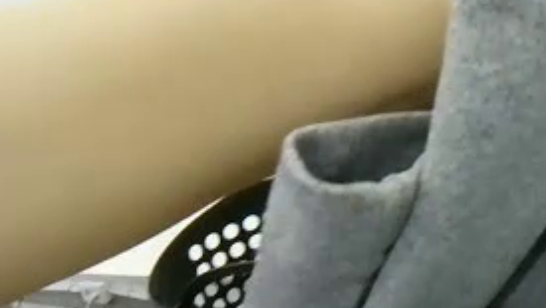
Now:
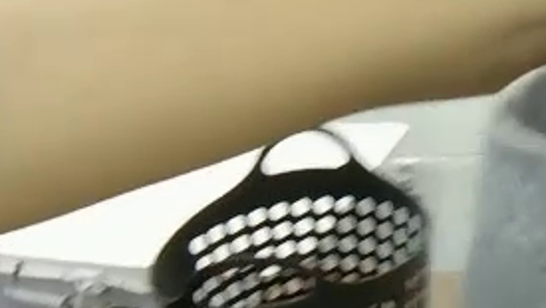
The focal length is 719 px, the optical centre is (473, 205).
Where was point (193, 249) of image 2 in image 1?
[193, 256]
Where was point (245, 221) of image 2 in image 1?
[240, 227]
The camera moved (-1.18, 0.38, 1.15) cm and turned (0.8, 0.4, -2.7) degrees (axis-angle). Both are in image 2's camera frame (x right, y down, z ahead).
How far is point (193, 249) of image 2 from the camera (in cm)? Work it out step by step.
Match in image 1: (193, 256)
Lens distortion: too large to triangulate
Estimated depth ≈ 62.1 cm
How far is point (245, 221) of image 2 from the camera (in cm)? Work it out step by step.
Match in image 1: (240, 227)
Lens distortion: too large to triangulate
Estimated depth ≈ 67.6 cm
